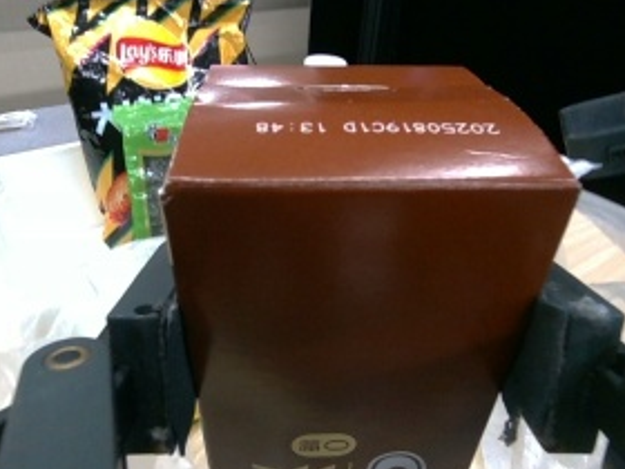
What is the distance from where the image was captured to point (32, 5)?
1340mm

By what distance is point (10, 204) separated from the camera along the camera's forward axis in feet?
1.257

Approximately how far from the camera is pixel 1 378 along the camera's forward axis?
0.996ft

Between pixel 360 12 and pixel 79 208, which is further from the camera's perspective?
pixel 360 12

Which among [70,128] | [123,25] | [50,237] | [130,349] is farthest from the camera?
[70,128]

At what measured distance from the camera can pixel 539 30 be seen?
1.141m

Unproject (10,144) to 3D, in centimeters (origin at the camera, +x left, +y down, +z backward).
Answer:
(129.4, -38.7, -202.5)

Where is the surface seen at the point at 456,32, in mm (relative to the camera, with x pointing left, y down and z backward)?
(-394, -555, -1328)

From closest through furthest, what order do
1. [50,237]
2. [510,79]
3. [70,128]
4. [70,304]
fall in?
[70,304] < [50,237] < [510,79] < [70,128]

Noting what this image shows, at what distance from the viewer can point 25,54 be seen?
54.97 inches

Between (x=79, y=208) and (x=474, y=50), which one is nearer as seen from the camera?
(x=79, y=208)

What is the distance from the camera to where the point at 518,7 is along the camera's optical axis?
1160 mm

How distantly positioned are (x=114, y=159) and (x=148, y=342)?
0.328m

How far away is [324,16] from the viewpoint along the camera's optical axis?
1.493 m

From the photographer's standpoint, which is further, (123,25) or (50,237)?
(50,237)

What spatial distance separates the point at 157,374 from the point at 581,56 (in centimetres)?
126.4

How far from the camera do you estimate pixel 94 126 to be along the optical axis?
35.6 cm

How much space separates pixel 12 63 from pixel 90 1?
1294mm

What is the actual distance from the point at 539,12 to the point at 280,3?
105.9 cm

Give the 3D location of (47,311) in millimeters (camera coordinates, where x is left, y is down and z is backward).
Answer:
(144, 42, -258)

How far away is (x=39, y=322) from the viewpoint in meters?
0.258

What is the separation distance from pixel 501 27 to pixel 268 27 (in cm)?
97.9

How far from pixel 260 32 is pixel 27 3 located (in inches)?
32.28
